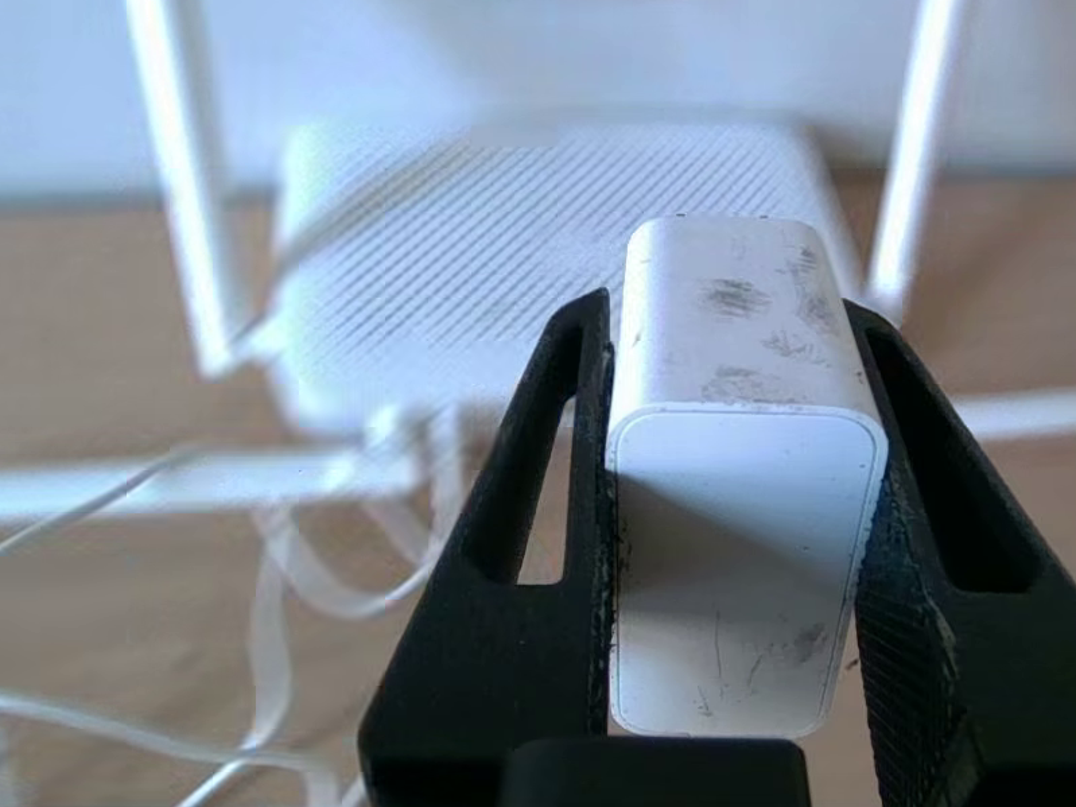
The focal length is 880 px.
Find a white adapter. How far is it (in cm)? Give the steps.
Position in the image: (748, 447)
Endpoints: (615, 473), (880, 480)
Size in pixels = sqrt((880 - 615)^2 + (480 - 473)^2) = 265 px
True size: about 2.8 cm
Depth = focal length * true size / size in pixels = 880 * 2.8 / 265 = 9.3 cm
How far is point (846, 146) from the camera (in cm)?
40.8
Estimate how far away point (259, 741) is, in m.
0.26
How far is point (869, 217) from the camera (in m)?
0.42
